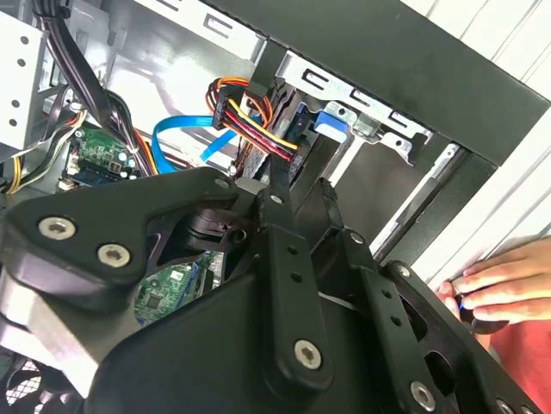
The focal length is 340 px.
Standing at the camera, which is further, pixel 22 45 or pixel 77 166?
pixel 77 166

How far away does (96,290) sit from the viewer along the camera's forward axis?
0.065m

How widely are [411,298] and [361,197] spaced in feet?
0.579

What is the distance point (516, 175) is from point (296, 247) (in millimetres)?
383

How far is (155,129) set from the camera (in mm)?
183

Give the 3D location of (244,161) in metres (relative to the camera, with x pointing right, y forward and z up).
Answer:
(-0.024, 0.269, 0.034)

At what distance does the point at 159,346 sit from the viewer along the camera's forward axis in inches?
2.42

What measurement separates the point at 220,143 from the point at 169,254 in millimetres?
182

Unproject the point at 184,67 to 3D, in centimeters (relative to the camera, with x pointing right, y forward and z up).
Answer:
(-8.1, 30.8, 12.4)

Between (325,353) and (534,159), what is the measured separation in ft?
1.343

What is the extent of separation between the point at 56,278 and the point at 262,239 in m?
0.052

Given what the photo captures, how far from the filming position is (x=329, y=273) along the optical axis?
0.118 meters

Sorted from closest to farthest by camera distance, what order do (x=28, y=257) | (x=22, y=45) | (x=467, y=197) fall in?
1. (x=28, y=257)
2. (x=22, y=45)
3. (x=467, y=197)

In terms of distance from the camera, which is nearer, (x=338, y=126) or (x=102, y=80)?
(x=338, y=126)

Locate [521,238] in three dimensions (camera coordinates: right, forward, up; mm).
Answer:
(306, 418, -42)

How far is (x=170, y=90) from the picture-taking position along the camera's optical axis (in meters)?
0.318

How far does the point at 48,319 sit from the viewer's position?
67 millimetres

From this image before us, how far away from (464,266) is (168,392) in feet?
1.529

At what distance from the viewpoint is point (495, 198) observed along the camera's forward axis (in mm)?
388

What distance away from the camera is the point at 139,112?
32.7cm

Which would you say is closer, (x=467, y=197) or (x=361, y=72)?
(x=361, y=72)

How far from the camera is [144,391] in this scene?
54 mm

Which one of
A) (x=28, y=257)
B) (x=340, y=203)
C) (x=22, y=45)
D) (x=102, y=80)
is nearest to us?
(x=28, y=257)
